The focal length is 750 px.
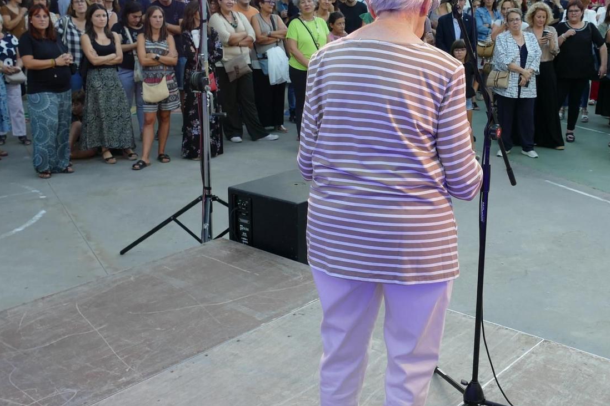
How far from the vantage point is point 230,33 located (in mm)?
8207

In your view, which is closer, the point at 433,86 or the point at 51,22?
the point at 433,86

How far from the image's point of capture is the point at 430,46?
211 centimetres

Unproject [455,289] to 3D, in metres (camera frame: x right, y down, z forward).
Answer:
(0.96, 0.55, 4.71)

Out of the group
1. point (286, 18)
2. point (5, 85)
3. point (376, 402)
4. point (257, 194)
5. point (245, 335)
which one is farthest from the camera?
point (286, 18)

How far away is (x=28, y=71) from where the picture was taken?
710cm

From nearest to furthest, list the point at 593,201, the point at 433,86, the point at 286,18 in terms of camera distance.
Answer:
the point at 433,86 → the point at 593,201 → the point at 286,18

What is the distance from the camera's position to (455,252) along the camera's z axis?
6.98ft

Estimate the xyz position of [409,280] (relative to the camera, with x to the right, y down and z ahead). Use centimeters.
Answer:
(28, 21, 204)

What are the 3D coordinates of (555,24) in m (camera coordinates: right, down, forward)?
(3.27, -2.34, 9.47)

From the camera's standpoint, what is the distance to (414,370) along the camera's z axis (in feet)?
6.89

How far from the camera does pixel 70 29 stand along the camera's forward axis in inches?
289

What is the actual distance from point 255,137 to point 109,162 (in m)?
1.79

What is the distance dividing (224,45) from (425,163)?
21.5ft

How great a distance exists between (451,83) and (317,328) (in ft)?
6.31

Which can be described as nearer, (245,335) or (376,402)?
(376,402)

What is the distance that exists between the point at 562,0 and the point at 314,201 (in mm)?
14676

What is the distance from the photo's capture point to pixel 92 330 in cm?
371

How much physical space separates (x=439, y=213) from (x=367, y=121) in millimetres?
332

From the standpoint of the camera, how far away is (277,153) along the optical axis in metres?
8.29

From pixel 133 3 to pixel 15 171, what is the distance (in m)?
2.07

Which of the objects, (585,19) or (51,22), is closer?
(51,22)

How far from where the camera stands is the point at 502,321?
4215 mm
